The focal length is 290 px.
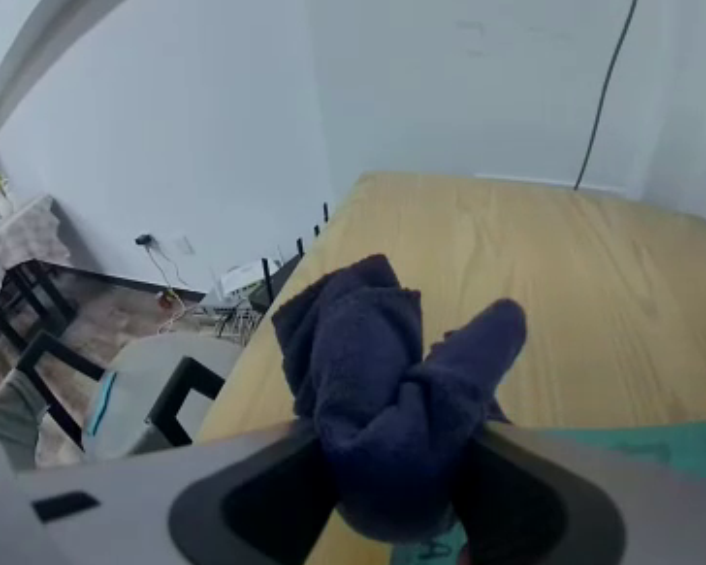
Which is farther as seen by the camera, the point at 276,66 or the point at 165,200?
the point at 165,200

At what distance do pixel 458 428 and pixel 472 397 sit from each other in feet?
0.04

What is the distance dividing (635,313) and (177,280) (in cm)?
169.0

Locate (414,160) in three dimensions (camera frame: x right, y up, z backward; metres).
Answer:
(0.126, 0.260, -0.583)

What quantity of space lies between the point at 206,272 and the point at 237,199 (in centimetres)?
49.2

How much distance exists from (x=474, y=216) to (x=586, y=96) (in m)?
0.38

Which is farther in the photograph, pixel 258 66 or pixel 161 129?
pixel 161 129

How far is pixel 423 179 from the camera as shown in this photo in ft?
1.38

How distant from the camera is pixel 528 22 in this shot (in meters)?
0.34

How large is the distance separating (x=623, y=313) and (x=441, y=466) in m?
0.25

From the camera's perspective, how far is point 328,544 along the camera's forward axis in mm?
129

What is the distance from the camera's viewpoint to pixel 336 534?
0.13 m

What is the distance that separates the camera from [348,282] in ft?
0.41

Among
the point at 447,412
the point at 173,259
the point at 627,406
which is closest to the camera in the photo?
the point at 447,412

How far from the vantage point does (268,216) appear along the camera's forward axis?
95.8 centimetres

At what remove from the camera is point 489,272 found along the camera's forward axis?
0.854 feet

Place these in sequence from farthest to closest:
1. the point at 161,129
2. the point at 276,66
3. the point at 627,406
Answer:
the point at 161,129
the point at 276,66
the point at 627,406

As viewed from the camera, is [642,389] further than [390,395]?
Yes

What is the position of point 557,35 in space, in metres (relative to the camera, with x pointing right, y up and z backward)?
(0.338, 0.429, -0.335)

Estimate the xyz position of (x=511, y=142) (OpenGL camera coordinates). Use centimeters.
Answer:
(30.5, 27.7, -48.9)

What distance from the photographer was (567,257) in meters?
0.26

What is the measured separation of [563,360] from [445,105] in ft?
1.66

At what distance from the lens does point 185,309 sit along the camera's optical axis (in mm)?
1505
